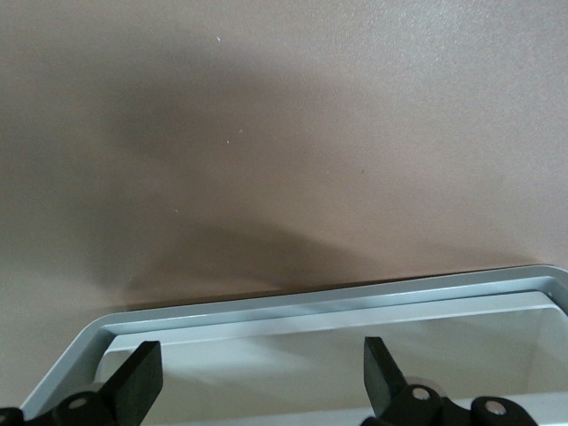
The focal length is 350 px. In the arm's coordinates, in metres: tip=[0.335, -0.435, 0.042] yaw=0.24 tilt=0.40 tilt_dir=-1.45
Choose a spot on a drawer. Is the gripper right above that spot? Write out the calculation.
Drawer: at (311, 311)
Going straight down, the gripper lands at: (273, 282)
Error right in the image: about 0.023 m
Error up in the image: about -0.007 m
Image right, in the arm's axes = (cos(yaw), sin(yaw)) = (cos(0.24), sin(0.24)) = (0.971, 0.238)
Image up, in the arm's axes = (-sin(yaw), cos(yaw)) = (-0.238, 0.971)
Move = error right * image right + error up * image up = 0.023 * (0.971, 0.238) + (-0.007) * (-0.238, 0.971) = (0.024, -0.001) m
Goal = tip + move = (0.335, -0.435) + (0.024, -0.001) = (0.359, -0.436) m
Distance to move = sqrt(0.024^2 + (-0.001)^2) = 0.024 m
Lined up (within 0.02 m)? 0.024 >= 0.02, so no
